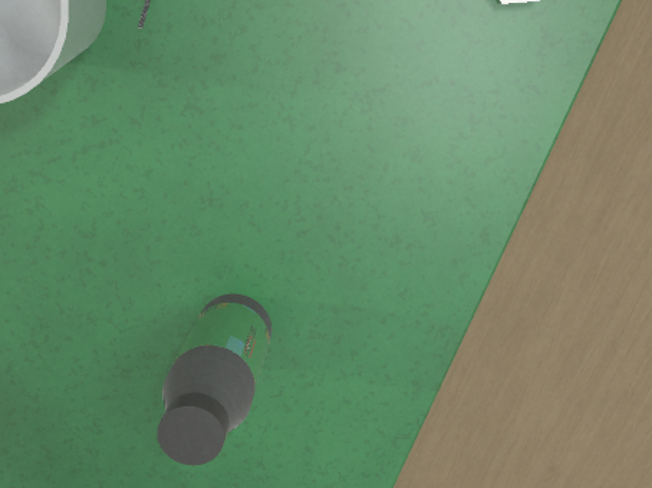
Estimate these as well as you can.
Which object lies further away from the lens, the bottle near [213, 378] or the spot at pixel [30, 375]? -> The spot at pixel [30, 375]
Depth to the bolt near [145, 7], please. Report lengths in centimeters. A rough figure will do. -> 43 cm
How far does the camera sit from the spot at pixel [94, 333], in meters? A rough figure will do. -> 0.49 m
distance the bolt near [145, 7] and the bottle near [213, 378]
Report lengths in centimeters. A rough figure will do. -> 20 cm
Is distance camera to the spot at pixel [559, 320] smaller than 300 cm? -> Yes
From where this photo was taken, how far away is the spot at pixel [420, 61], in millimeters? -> 433 mm
